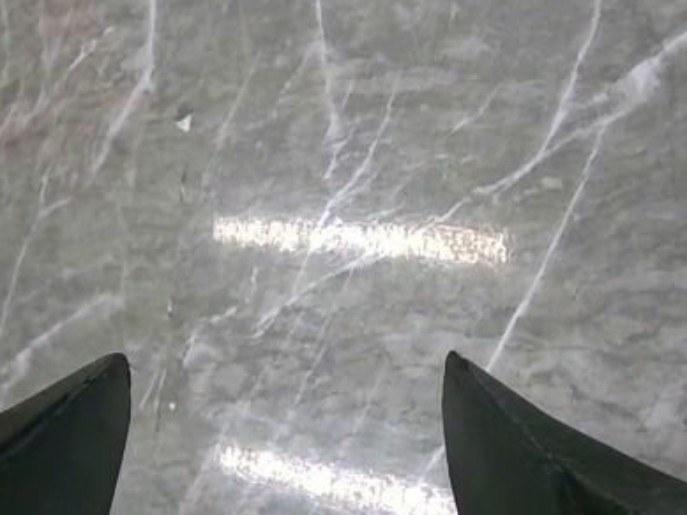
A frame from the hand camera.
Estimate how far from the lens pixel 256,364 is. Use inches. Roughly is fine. approximately 14 in
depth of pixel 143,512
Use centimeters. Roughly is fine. approximately 38 cm
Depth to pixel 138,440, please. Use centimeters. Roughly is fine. approximately 39 cm
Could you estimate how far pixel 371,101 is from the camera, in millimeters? approximately 346 mm
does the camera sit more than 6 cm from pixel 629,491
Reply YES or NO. YES
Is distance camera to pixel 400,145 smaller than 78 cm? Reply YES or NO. YES
